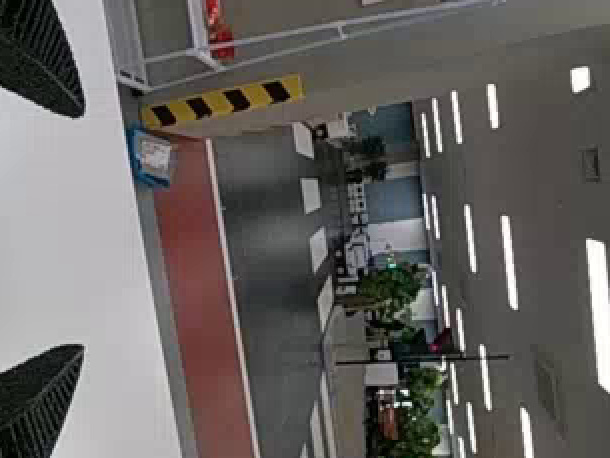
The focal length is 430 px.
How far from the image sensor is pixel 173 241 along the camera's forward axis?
234.7cm

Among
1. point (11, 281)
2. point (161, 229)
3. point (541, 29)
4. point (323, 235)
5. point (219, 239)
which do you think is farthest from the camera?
point (323, 235)

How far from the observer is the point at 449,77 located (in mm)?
2147

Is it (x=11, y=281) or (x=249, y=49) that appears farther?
(x=249, y=49)

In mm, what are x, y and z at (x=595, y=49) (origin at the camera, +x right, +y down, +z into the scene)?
(1287, -806, 2075)

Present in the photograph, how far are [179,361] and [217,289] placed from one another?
2.311 ft

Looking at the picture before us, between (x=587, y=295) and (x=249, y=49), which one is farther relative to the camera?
(x=587, y=295)

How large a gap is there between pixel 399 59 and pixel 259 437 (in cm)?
286.5

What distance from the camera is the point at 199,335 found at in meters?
2.542

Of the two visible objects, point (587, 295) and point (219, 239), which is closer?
point (219, 239)

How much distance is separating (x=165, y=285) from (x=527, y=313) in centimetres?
505.0

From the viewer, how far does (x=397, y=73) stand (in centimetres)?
190.1

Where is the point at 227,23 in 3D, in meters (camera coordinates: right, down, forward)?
(-0.357, -0.937, 1.938)

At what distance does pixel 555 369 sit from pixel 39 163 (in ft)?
18.782

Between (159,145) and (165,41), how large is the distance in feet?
1.644

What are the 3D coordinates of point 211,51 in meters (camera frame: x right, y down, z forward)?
(-0.389, -0.734, 1.750)

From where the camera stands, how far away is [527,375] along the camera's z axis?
604.9 centimetres

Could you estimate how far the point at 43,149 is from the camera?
1.061ft

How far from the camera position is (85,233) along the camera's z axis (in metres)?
0.363

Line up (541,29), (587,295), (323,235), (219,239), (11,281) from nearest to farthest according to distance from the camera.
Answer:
(11,281), (541,29), (219,239), (587,295), (323,235)

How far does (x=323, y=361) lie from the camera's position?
652.9cm

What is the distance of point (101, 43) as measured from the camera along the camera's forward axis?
0.412 m

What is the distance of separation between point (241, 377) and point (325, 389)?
351.8cm
